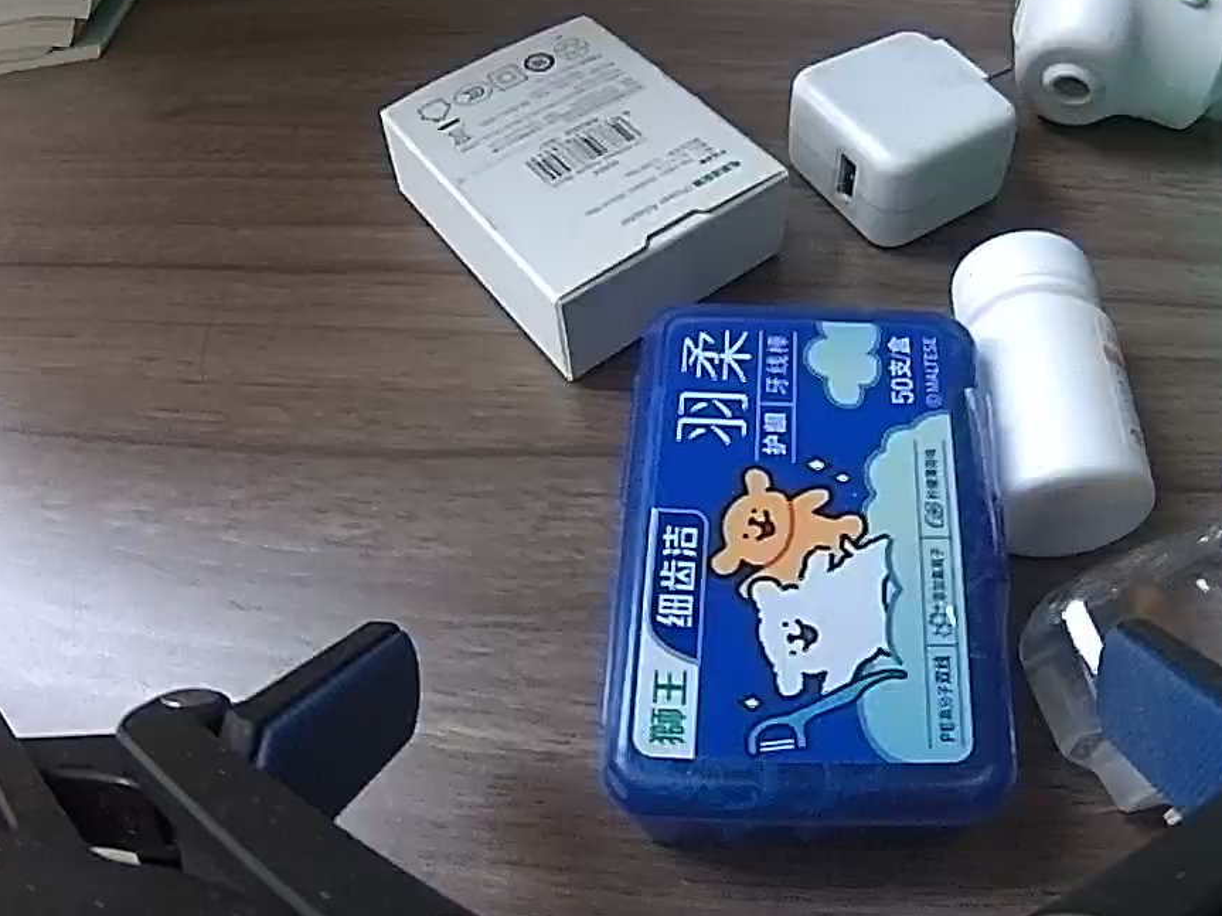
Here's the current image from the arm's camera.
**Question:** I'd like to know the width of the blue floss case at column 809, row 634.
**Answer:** I'd estimate 59 mm.

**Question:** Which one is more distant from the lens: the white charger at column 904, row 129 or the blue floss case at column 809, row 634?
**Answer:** Probably the white charger.

